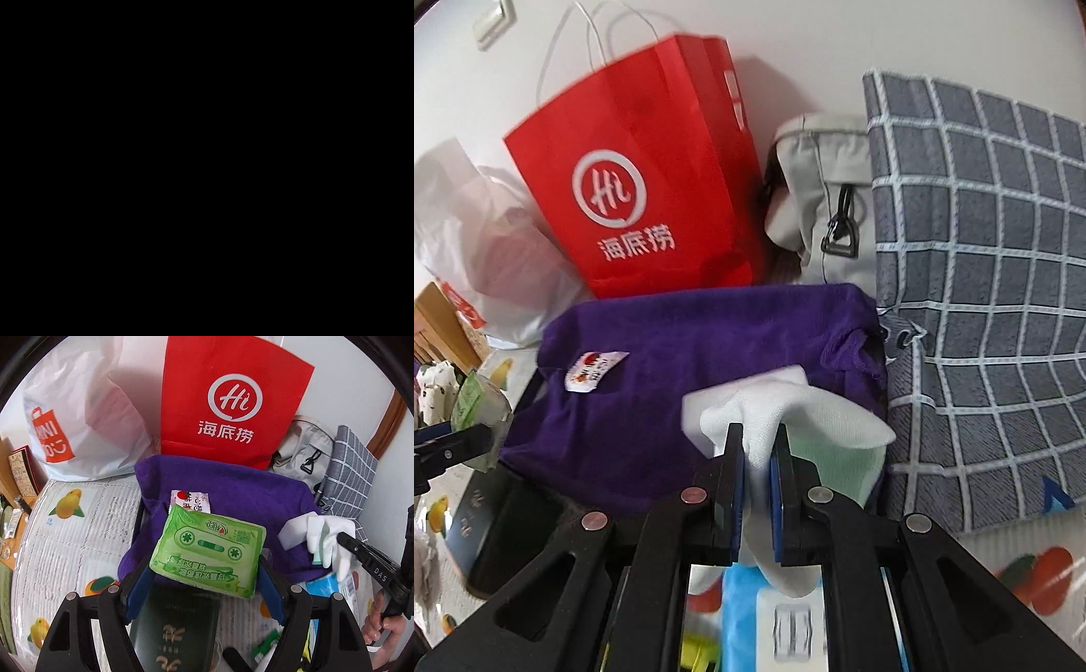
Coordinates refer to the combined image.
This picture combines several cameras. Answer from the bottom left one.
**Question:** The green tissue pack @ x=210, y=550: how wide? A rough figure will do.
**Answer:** From the image, the width of the green tissue pack @ x=210, y=550 is estimated at 68 mm.

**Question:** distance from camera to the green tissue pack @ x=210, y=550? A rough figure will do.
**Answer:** The estimated depth of the green tissue pack @ x=210, y=550 from the camera is 99 mm.

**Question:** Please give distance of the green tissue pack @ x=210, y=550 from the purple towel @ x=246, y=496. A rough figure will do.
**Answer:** In the real scene, the green tissue pack @ x=210, y=550 and the purple towel @ x=246, y=496 are separated by 210 mm, point to point.

